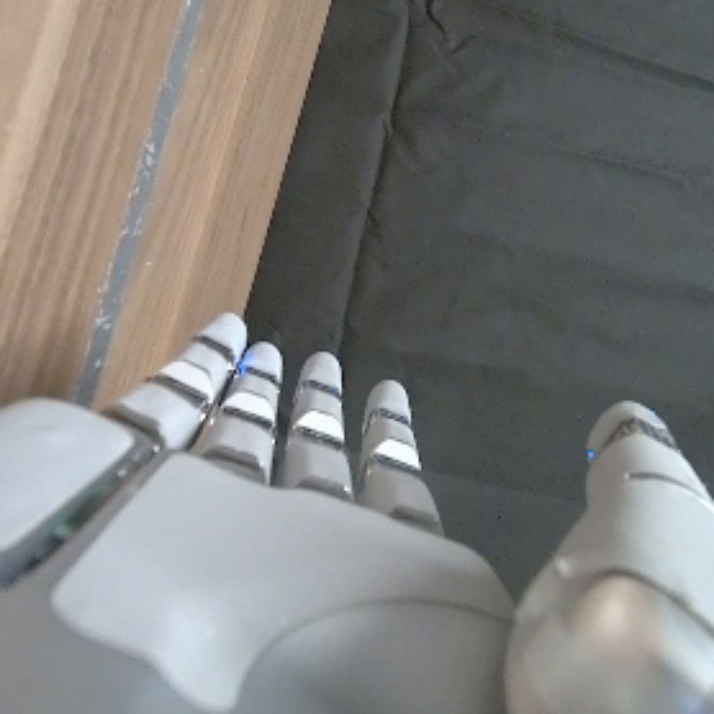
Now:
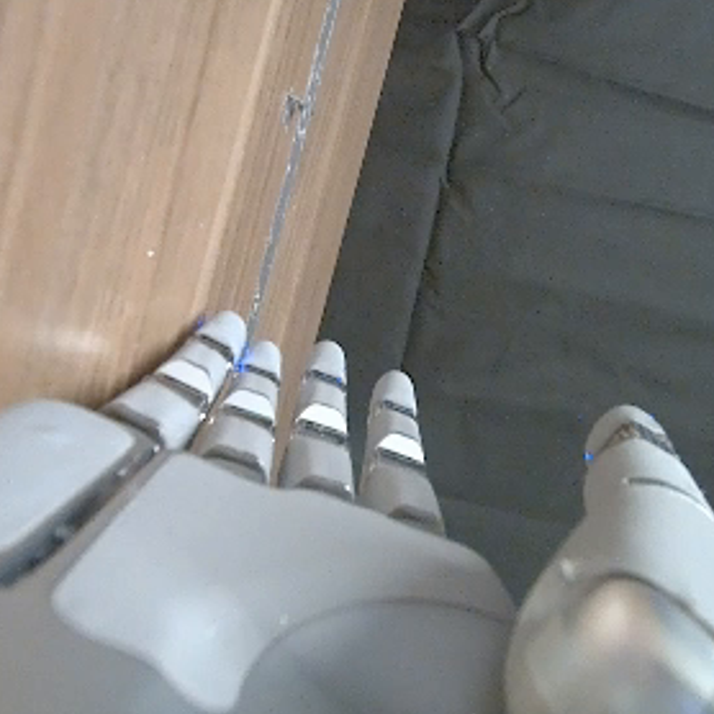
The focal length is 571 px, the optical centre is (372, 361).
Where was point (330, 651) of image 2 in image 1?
moved
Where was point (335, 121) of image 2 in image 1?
[259, 8]
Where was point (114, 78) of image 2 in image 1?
out of view
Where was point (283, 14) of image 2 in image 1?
out of view
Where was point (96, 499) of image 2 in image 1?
on the gripper
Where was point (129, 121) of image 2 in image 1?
out of view
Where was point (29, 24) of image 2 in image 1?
out of view
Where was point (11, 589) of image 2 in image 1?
on the gripper
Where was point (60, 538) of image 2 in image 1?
on the gripper
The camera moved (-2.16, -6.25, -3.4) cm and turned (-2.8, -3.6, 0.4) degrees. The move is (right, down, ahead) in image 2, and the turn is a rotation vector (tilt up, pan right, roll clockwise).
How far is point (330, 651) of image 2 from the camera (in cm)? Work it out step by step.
In image 1: it moved, so can't triangulate
Estimated depth ~ 6.1 cm
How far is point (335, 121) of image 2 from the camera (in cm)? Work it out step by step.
In image 1: (259, 8)
Lens distortion: small, but non-square pixels can throw off triangulation
Estimated depth ~ 34.6 cm
